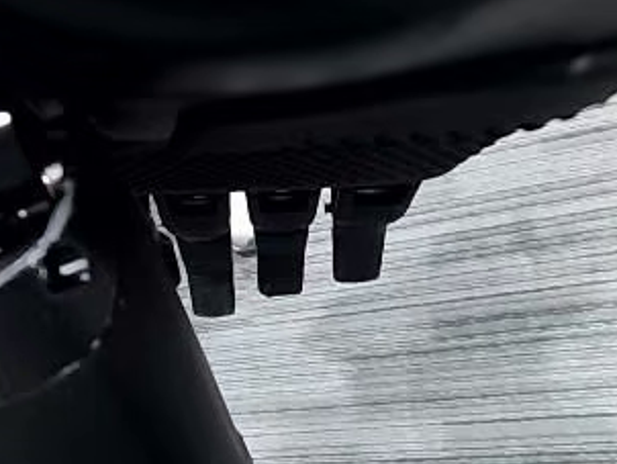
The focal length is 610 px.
Operator: For this image, determine the depth of point column 573, row 191. Measure in centimetres. Leave out the unit.
Robot: 63.7
Operator: Could you estimate how far point column 432, row 276 is from the camera in centimetres? Leave out the unit.
Robot: 62.7
Operator: What depth does the camera see point column 571, row 227 at in centimetres? Leave out the unit.
Robot: 62.5
Operator: So how far away from us is point column 162, row 401 in this picture in centimetres? Leave out the unit.
Robot: 6.4
Operator: Calculate the distance from point column 571, row 227 to point column 162, row 401. Measure in centimetres. Leave out the unit.
Robot: 61.5
Operator: Distance from camera: which is greater, point column 56, row 283 or point column 568, row 375?
Robot: point column 568, row 375
Operator: Point column 303, row 426: more than 89 centimetres from the lens or not? Return a boolean.
Robot: false
Operator: Based on this photo, what's the distance between point column 432, row 276 and point column 303, row 426 in centimetres? Leave out the unit.
Robot: 19.1
